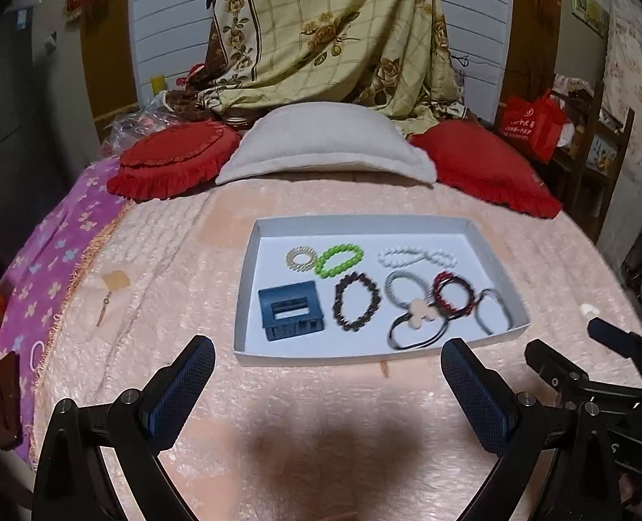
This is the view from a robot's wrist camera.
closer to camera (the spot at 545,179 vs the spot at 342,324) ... The spot at 342,324.
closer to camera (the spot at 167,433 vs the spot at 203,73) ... The spot at 167,433.
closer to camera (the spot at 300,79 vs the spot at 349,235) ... The spot at 349,235.
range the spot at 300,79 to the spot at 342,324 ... 90.2 cm.
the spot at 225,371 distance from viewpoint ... 25.0 cm.
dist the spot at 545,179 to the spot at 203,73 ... 145.3 cm.
